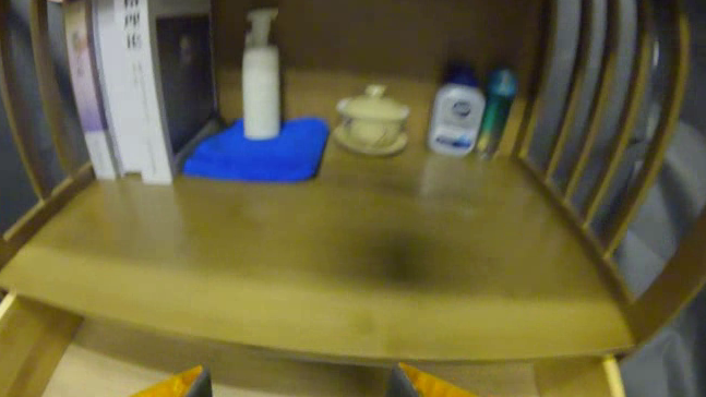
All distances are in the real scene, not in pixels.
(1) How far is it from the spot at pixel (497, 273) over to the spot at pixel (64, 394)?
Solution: 40.4 cm
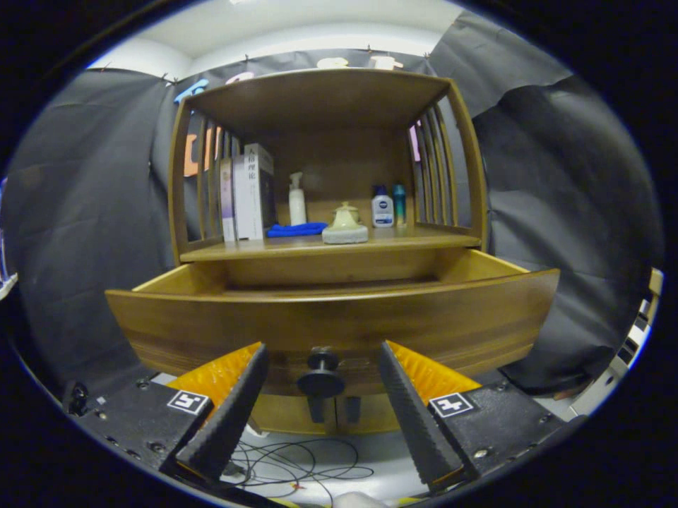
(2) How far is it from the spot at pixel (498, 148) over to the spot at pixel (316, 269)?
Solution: 99.3 cm
